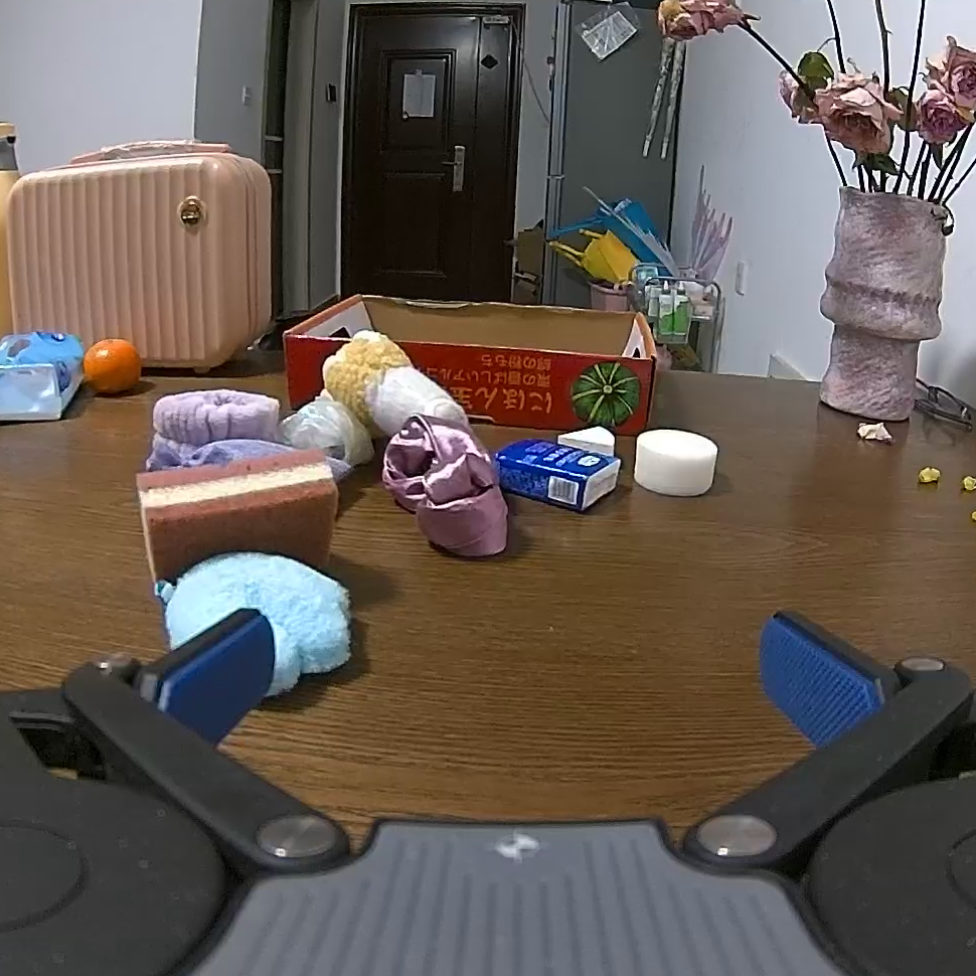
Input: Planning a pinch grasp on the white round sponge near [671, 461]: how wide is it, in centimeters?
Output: roughly 5.7 centimeters
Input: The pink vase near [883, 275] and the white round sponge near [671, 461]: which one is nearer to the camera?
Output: the white round sponge
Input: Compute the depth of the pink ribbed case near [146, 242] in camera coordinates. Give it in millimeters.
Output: roughly 697 millimeters
